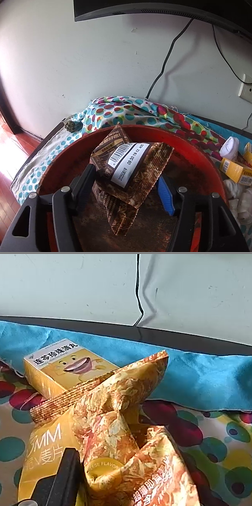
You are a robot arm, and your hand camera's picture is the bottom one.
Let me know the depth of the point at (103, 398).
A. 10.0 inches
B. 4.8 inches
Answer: B
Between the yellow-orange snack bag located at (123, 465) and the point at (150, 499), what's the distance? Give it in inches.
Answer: 0.8 inches.
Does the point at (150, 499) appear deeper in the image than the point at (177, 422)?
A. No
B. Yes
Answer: A
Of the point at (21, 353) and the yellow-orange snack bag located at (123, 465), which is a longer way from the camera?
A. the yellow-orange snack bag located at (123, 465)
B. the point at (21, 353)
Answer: B
